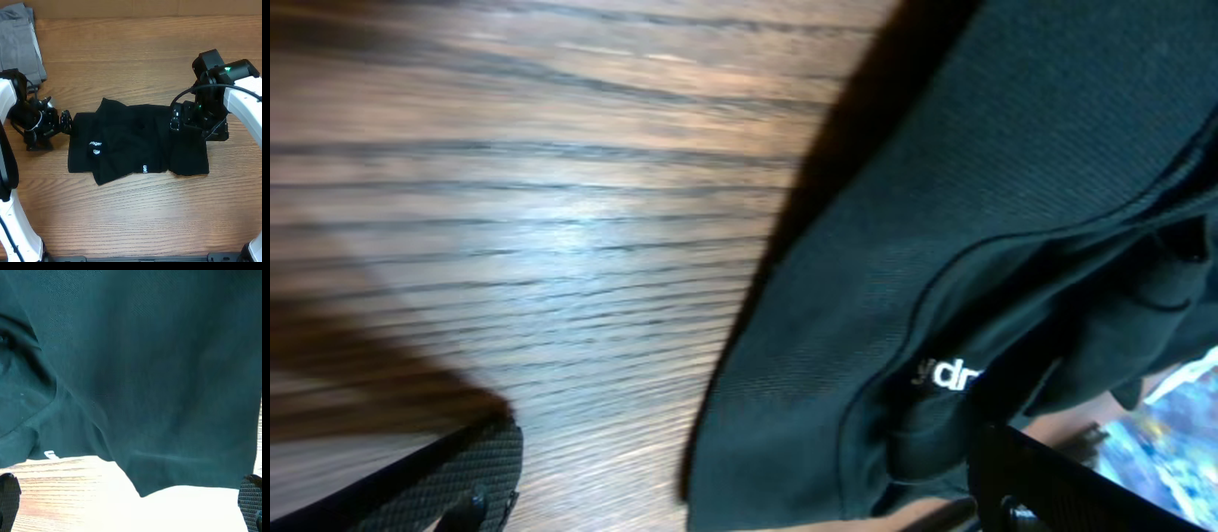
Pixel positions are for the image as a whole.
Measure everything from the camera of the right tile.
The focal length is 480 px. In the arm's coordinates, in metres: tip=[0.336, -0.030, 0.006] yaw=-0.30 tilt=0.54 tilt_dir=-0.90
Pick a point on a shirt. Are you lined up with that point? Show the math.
Shirt: at (967, 235)
Where the gripper would land: (702, 363)
Gap right in the image ~ 0.056 m
Gap up in the image ~ 0.027 m
Image right, in the arm's axes = (cos(yaw), sin(yaw)) = (cos(-0.30), sin(-0.30)) = (0.955, -0.296)
Image up, in the arm's axes = (-sin(yaw), cos(yaw)) = (0.296, 0.955)
Move = gap right * image right + gap up * image up = 0.056 * (0.955, -0.296) + 0.027 * (0.296, 0.955) = (0.061, 0.009) m
Goal = tip + move = (0.336, -0.030) + (0.061, 0.009) = (0.397, -0.021) m
Length of the move = sqrt(0.061**2 + 0.009**2) = 0.062 m
Lined up (within 0.02 m)? 0.062 >= 0.02, so no
